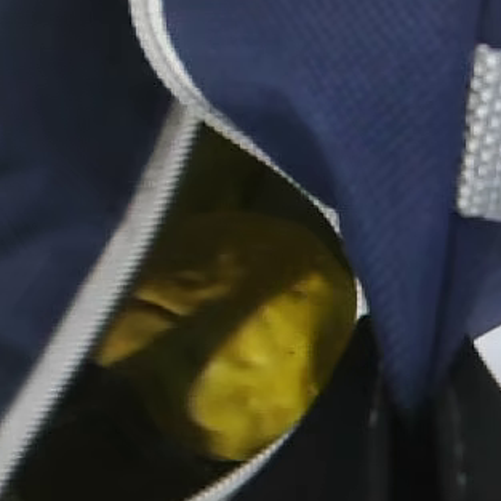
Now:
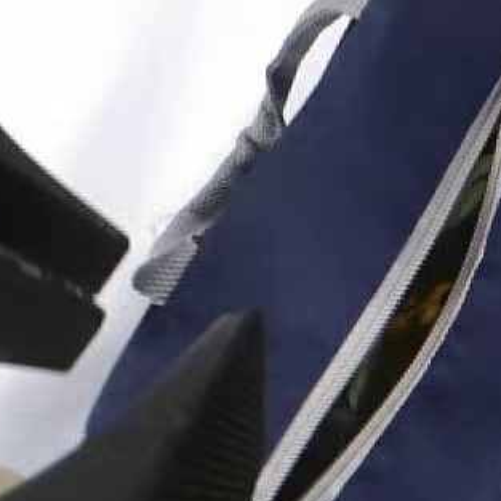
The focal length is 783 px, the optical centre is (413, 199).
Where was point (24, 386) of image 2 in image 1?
out of view
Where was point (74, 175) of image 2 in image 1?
out of view
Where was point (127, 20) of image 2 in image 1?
out of view
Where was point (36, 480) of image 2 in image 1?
on the gripper
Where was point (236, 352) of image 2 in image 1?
on the gripper
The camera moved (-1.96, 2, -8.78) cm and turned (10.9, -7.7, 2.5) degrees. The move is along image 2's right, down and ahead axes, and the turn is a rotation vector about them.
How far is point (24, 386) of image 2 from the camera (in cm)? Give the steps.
In image 1: out of view, so can't triangulate
Depth ≈ 44.7 cm
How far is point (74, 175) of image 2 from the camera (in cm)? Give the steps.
In image 1: out of view, so can't triangulate
Depth ≈ 46.9 cm
